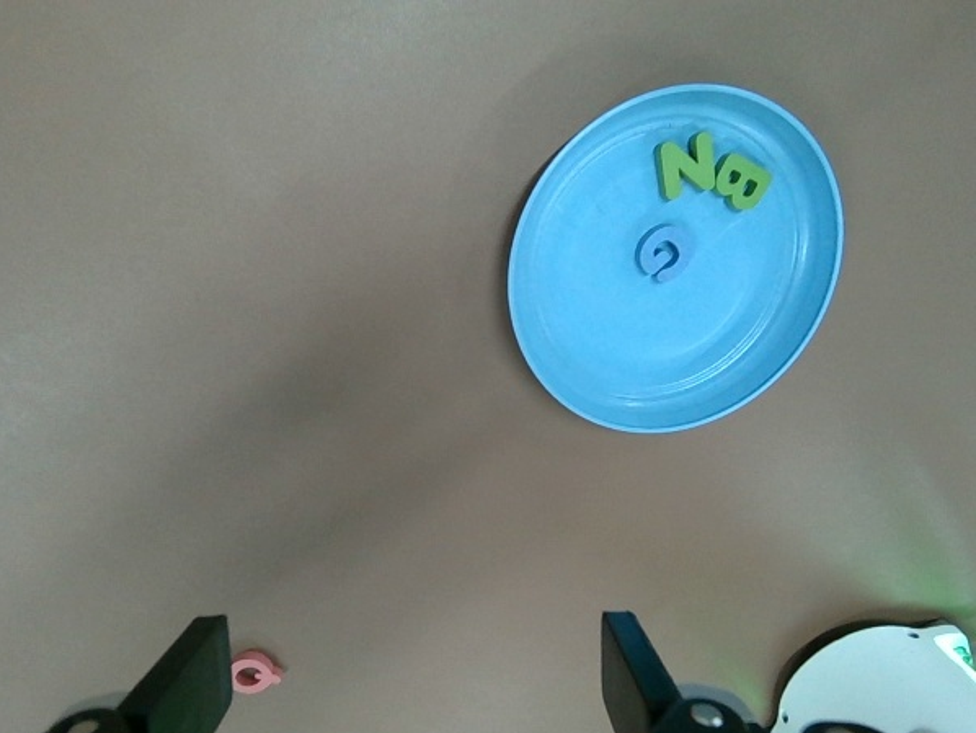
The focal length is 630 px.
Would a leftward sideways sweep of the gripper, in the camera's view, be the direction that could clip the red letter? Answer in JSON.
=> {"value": "yes"}
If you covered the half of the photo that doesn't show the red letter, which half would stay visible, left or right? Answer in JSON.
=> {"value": "left"}
